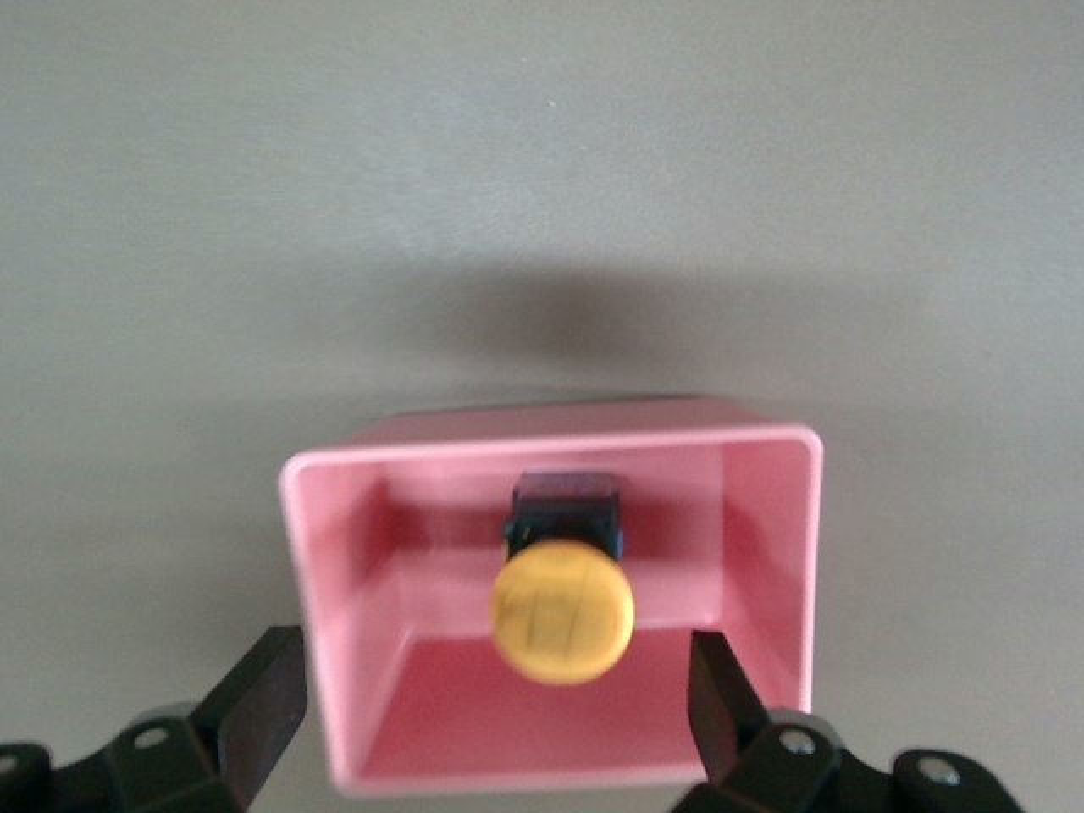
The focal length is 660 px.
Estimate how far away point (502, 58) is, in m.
0.216
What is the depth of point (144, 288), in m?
0.233
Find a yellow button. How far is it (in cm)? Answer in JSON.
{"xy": [563, 613], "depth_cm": 17.3}
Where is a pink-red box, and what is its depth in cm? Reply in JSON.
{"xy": [397, 512], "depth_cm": 25.0}
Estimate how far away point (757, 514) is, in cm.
21.6
